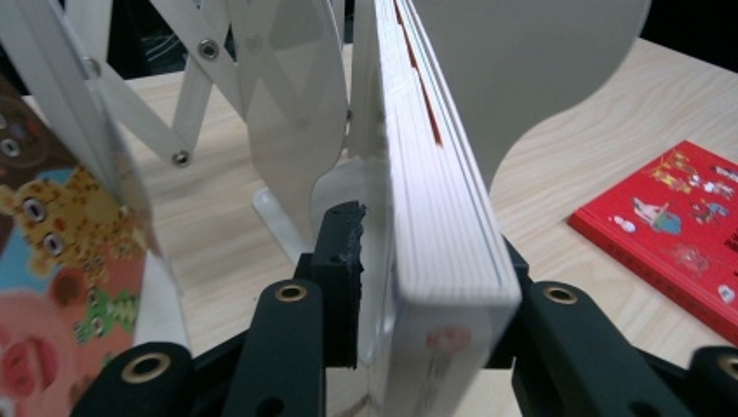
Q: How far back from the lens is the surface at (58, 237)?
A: ~0.14 metres.
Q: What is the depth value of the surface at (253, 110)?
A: ~0.19 metres.
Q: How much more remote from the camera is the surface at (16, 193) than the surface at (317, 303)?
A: ~0.05 metres.
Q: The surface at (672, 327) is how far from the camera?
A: ~0.20 metres.
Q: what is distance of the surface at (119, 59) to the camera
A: ~1.35 metres.
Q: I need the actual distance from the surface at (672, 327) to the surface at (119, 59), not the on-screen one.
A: ~1.68 metres.
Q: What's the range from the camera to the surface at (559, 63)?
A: ~0.14 metres.
